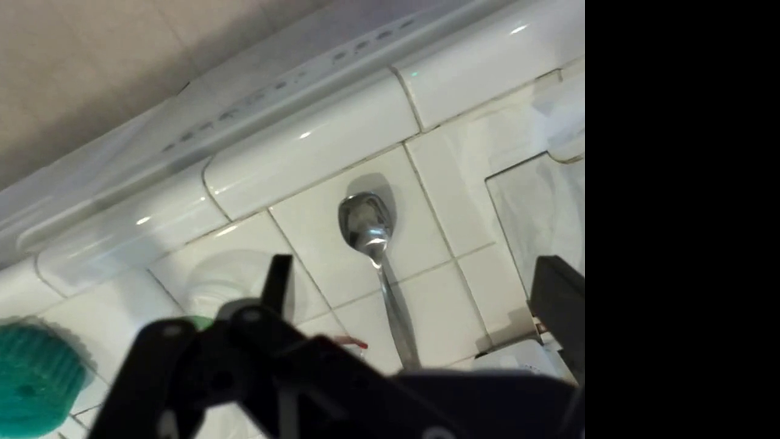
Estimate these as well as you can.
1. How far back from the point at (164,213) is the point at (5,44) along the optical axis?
About 84 cm
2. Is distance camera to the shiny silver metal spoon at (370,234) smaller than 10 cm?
No
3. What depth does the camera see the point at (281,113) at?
About 34 cm
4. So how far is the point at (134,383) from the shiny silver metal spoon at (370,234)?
About 24 cm
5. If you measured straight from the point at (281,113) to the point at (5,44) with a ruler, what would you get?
About 114 cm
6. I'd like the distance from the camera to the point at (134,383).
About 9 cm
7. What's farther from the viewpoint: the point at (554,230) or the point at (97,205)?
The point at (97,205)
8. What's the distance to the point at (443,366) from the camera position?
About 41 cm
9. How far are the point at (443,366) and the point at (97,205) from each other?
About 34 cm
